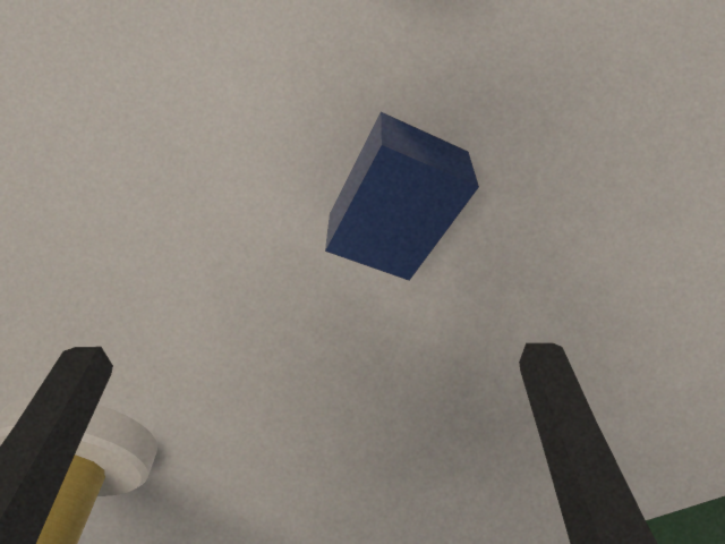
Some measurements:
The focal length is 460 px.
1. What advance is still needed to bring the fingertips level with the block (meters)? Round it.
0.06 meters.
2. aim check on the block, tolerance 0.04 meters
Return a boolean.
True
3. How far must I translate sideways so my jaws align with the surface at x=596, y=237 (meters)? Round it.
Right 0.10 meters.
4. How far forward along the gripper's axis does the surface at x=596, y=237 sit relative to the gripper's fingertips (meters)? Round it.
0.08 meters.
5. How far away is the surface at x=355, y=501 from the hand's fingertips (meters)? Round it.
0.30 meters.
6. Please report the distance between the lens and the surface at x=75, y=139. [meters] Round it.
0.15 meters.
